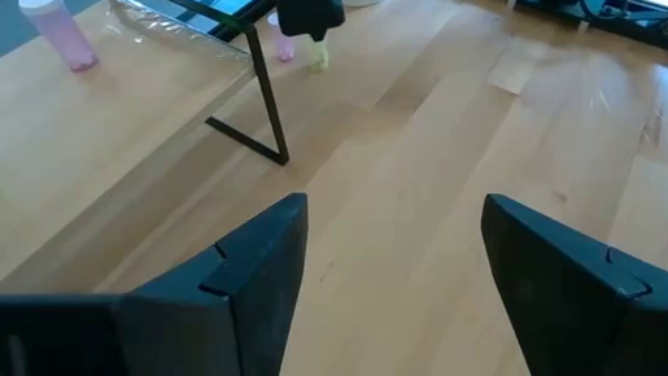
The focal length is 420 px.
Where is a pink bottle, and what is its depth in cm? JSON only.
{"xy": [44, 8], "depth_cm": 30.4}
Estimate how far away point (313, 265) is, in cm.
39.1
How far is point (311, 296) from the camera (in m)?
0.37
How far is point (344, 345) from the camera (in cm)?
34.7
